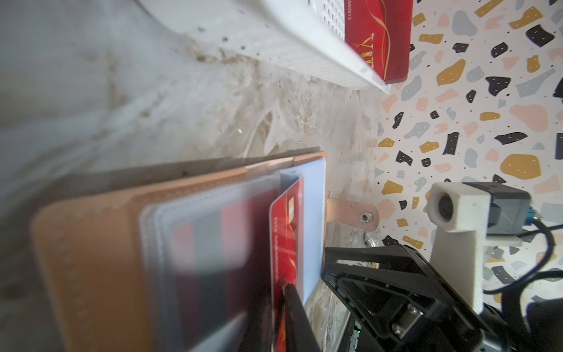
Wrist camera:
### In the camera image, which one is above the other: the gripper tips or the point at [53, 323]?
The gripper tips.

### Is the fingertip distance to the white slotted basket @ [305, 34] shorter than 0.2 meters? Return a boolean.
True

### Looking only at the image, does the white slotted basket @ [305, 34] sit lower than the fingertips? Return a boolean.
False.

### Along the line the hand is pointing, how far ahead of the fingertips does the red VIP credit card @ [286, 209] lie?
0.014 meters forward.

